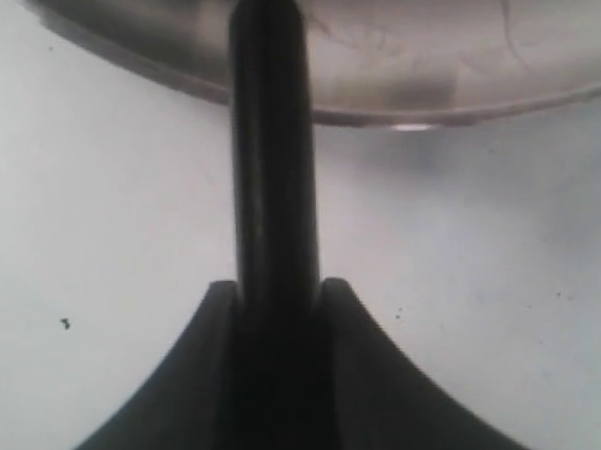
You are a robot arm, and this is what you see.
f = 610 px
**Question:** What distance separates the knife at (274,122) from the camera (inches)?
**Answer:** Approximately 4.0 inches.

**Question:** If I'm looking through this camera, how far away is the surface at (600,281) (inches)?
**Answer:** The depth is 6.4 inches.

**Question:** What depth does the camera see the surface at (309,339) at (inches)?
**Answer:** Around 4.0 inches.

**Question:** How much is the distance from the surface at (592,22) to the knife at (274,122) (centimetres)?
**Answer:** Somewhere around 8.2 centimetres.

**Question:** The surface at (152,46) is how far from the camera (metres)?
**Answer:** Roughly 0.141 metres from the viewpoint.

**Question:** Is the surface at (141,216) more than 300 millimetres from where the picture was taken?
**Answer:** no

